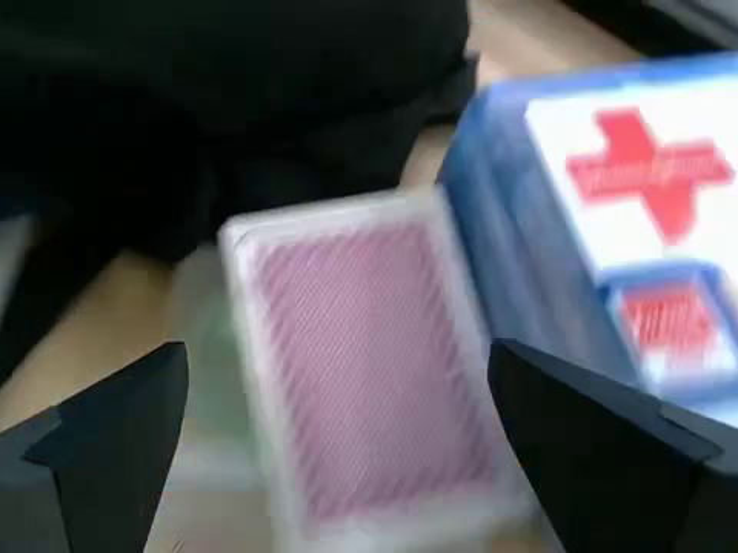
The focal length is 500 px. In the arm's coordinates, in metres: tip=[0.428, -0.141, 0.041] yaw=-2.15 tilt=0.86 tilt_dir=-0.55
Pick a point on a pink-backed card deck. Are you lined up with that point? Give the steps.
Pink-backed card deck: pixel (365, 369)
Going straight down, the gripper lands at: (341, 387)
Offset right in the picture ≈ 0.006 m
Offset up in the picture ≈ 0.005 m
Picture right, in the arm's axes = (cos(yaw), sin(yaw)) = (cos(-2.15), sin(-2.15)) = (-0.547, -0.837)
Picture up, in the arm's axes = (-sin(yaw), cos(yaw)) = (0.837, -0.547)
Move = offset right × picture right + offset up × picture up = 0.006 × (-0.547, -0.837) + 0.005 × (0.837, -0.547) = (0.001, -0.008) m
Target = tip + move = (0.428, -0.141) + (0.001, -0.008) = (0.429, -0.149) m
Distance to move = √(0.001² + (-0.008)²) = 0.008 m
Lined up (within 0.02 m)? 0.008 < 0.02, so yes
